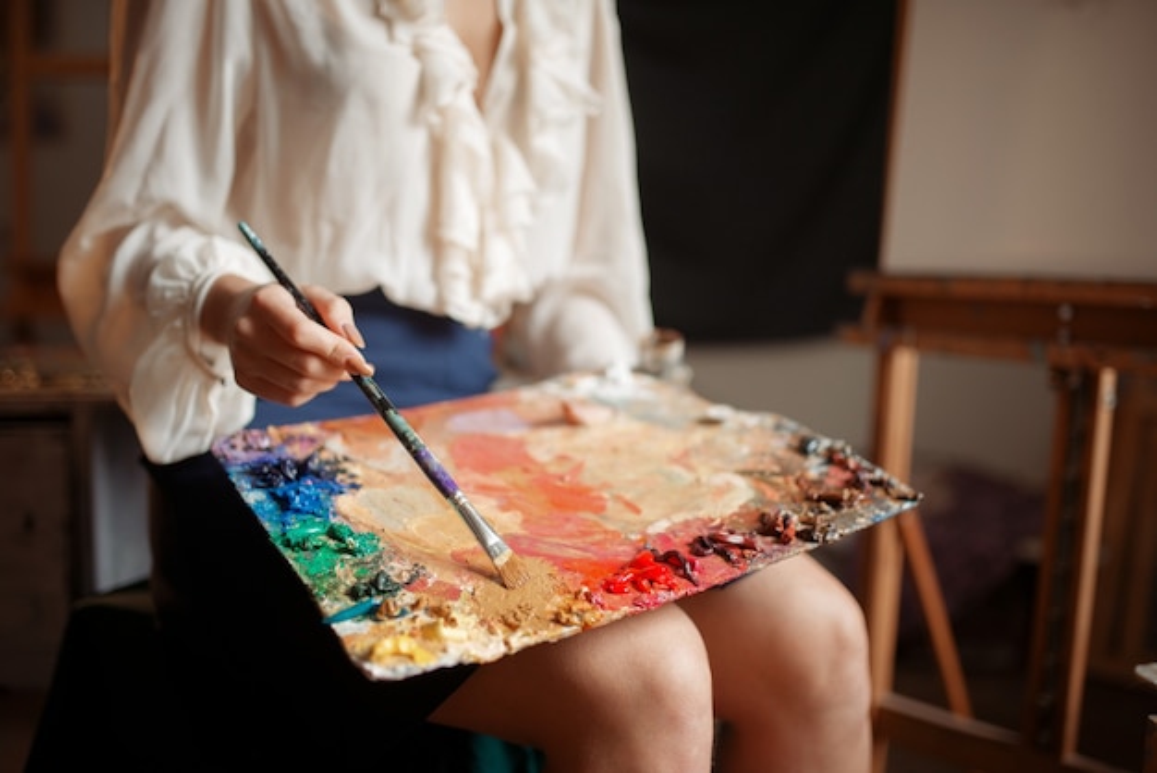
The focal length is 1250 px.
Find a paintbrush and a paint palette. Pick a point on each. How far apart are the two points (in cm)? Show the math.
Paintbrush: at (411, 439), depth ≈ 78.0 cm
Paint palette: at (553, 502), depth ≈ 84.3 cm
Offset across the image ≈ 9.8 cm
Depth offset = 84.3 - 78.0 = 6.3 cm
Total distance = sqrt(offset across the image^2 + depth offset^2) = sqrt(9.8^2 + 6.3^2) = 11.7 cm
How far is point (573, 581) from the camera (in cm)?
73.9
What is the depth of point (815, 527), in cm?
81.1
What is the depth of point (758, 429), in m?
0.976
